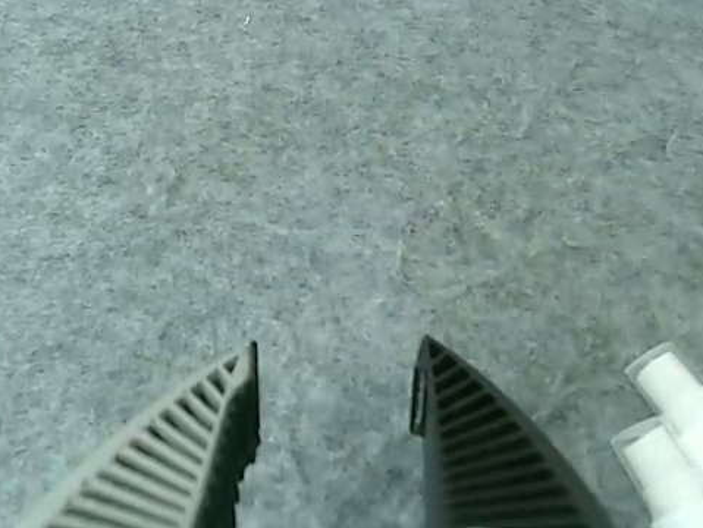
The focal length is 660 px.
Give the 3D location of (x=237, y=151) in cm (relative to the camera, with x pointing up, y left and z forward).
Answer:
(3.7, 3.8, 21.7)

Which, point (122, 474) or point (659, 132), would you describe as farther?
point (659, 132)

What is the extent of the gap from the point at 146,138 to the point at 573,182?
14.1cm

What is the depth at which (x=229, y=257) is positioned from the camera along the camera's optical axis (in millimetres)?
200

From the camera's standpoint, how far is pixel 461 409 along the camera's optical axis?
11.5cm

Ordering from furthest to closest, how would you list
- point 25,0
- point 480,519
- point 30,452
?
point 25,0
point 30,452
point 480,519

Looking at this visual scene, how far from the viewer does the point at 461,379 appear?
12.5cm

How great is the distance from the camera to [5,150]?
213mm

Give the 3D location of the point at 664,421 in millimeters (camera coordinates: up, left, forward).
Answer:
(-42, -83, 177)

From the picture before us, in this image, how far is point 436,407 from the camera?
11.7cm

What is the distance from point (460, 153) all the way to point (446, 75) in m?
0.033

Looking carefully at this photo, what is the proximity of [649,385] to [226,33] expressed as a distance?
181mm

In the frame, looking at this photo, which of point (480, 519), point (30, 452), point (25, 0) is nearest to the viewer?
point (480, 519)

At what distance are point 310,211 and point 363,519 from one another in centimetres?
9.2

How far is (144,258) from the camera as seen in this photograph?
0.199 m

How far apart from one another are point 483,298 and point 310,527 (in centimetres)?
8.1

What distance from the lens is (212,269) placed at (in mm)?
198

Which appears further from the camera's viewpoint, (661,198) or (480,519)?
(661,198)

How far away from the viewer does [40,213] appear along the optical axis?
20.4cm

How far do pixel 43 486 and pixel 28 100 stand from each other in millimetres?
128

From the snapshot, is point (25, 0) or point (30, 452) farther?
point (25, 0)

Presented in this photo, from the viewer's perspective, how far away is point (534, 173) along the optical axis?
218 millimetres

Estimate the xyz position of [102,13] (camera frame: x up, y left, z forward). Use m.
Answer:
(0.091, 0.091, 0.240)
